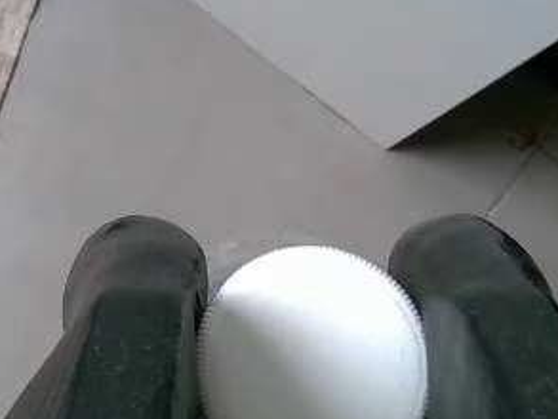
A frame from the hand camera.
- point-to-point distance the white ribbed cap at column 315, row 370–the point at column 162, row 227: 1 in
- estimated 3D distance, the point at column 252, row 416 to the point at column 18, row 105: 25 in
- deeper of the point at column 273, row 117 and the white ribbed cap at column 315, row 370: The point at column 273, row 117
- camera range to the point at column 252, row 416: 3 in
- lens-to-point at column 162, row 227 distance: 4 in
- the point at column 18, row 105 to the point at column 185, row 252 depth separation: 23 in
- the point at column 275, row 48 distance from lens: 26 in
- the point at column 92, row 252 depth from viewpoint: 4 in
